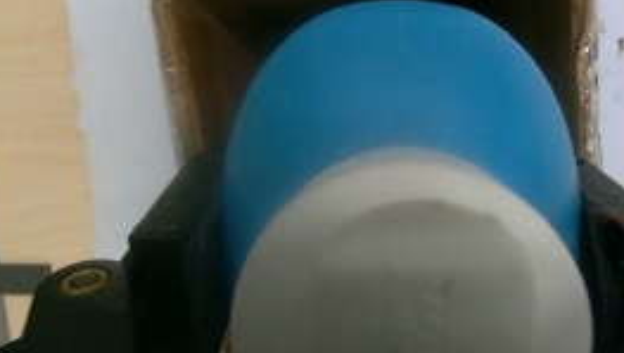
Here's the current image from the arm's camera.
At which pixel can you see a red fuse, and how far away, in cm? I'd need a view that shows the red fuse, and this one doesn't.
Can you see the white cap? Yes.
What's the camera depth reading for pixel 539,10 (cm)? Approx. 12.7 cm.
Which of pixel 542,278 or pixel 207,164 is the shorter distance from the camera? Pixel 542,278.
